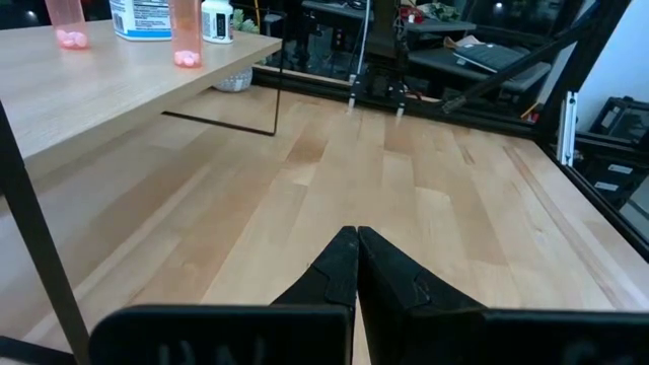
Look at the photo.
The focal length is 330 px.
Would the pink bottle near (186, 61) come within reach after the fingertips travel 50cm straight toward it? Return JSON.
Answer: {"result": true}
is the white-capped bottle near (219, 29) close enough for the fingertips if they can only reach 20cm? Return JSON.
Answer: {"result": false}
